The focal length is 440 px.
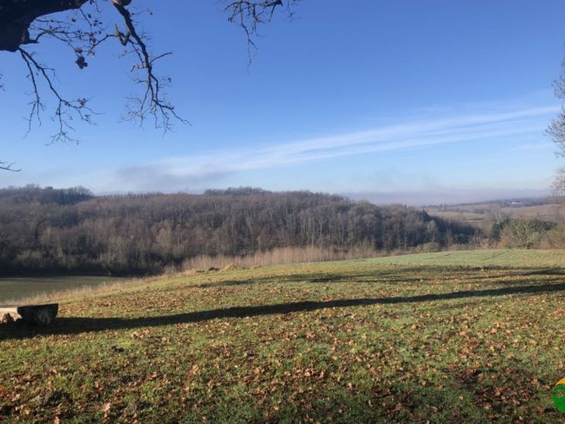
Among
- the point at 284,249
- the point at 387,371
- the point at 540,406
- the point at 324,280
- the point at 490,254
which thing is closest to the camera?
the point at 540,406

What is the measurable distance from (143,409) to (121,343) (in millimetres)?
3617

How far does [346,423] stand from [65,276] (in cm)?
7810

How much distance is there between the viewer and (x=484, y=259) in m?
33.0

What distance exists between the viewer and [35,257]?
254 ft

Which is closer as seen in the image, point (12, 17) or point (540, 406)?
point (540, 406)

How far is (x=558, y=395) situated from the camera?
507 cm

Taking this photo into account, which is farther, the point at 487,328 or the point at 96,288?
the point at 96,288

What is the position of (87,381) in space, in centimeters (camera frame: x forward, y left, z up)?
(598, 265, -231)

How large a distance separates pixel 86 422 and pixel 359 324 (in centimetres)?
614

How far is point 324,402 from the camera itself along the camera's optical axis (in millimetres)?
5097

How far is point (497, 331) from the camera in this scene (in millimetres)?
8322

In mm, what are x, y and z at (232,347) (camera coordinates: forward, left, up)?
(7802, 894, -2394)

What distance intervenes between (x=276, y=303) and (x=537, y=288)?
8.42 metres

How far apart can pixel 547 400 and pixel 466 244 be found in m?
64.5

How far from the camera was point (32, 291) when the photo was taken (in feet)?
167

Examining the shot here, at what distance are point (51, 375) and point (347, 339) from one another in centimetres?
487

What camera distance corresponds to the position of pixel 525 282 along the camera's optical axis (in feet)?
51.2

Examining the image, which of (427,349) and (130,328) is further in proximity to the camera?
(130,328)

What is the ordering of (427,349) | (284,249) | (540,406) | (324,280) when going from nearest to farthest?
(540,406)
(427,349)
(324,280)
(284,249)

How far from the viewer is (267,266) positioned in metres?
36.3

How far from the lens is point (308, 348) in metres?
7.60

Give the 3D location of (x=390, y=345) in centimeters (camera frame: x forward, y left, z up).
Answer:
(763, -187, -231)
